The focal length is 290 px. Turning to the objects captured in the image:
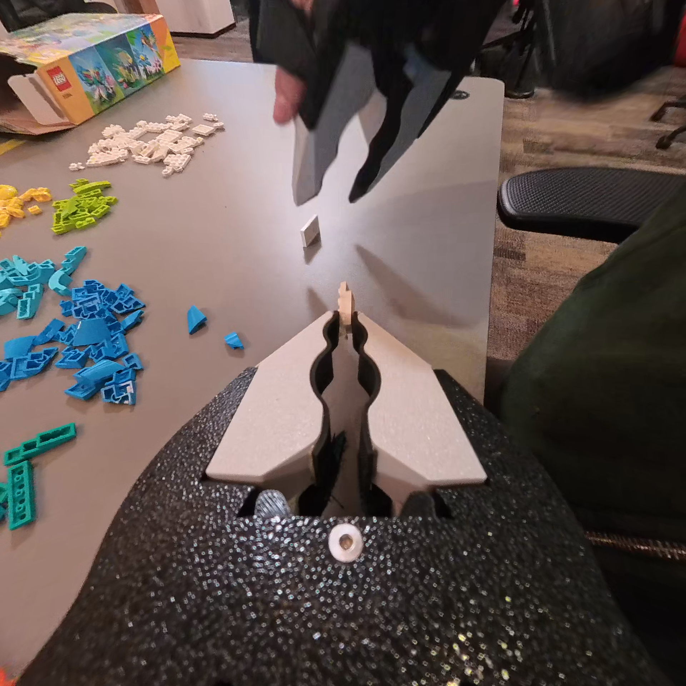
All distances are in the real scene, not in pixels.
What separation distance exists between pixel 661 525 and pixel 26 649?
0.811 feet

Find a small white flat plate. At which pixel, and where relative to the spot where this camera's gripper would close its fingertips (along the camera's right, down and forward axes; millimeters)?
(310, 231), offset (-27, -78, 89)

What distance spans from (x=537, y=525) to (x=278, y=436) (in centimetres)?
5.8

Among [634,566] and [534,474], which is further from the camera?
[634,566]

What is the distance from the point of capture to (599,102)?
6.417 ft

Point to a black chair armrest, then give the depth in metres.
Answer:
[578, 200], 0.244 metres

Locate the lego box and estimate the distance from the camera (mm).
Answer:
(89, 71), 390 mm

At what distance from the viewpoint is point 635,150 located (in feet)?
5.333

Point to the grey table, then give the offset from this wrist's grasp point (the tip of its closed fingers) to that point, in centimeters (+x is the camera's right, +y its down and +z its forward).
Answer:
(223, 237), offset (-10.7, -7.8, 10.3)

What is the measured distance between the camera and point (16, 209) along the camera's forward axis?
0.280m

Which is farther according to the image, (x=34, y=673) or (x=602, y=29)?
(x=602, y=29)

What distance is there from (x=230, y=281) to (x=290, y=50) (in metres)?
0.143

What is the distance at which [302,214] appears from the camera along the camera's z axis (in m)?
0.270

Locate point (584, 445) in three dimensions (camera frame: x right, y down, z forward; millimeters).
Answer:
(112, 48, 133)

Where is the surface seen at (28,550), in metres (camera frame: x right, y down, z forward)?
(-0.147, 0.097, 0.134)

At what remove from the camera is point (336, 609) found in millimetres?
42

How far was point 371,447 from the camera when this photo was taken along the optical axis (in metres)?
0.070

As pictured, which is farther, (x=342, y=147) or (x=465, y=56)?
(x=342, y=147)

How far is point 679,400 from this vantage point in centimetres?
10.8

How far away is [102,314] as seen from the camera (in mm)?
204

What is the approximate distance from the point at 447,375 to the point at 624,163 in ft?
7.578
